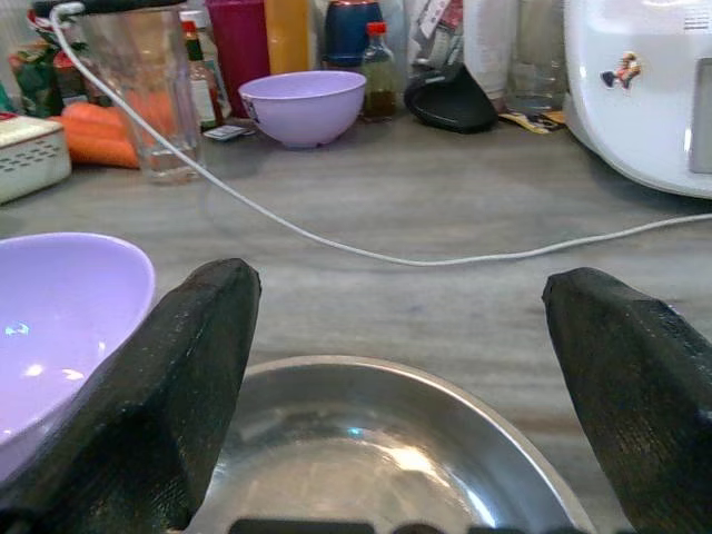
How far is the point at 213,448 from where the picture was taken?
7.6 centimetres

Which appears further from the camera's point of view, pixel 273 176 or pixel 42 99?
pixel 42 99

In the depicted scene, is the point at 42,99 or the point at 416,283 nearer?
the point at 416,283

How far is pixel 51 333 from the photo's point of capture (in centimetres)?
20.2

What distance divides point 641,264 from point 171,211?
345 mm

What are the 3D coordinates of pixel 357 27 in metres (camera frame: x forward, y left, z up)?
(0.531, -0.003, 0.275)

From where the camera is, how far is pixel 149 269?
17.8 centimetres

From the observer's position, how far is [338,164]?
1.467 feet

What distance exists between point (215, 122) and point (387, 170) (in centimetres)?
25.0

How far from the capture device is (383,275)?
278 mm

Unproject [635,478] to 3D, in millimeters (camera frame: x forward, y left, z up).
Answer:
(70, -44, -34)

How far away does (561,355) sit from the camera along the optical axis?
0.097 meters

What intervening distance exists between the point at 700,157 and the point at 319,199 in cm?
27.4

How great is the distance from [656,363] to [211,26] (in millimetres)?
599

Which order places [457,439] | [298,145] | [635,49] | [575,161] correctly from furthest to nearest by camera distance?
[298,145]
[575,161]
[635,49]
[457,439]

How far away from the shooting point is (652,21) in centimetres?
32.4

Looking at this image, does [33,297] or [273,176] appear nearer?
[33,297]

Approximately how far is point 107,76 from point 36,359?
254 mm

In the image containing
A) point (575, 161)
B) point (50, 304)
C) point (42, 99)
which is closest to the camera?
point (50, 304)

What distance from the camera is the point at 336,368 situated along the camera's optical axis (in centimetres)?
17.2

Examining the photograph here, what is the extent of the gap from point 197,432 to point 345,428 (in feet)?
0.344

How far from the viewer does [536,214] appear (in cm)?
33.3

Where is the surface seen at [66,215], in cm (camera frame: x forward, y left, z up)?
(38.5, 24.8, 3.8)
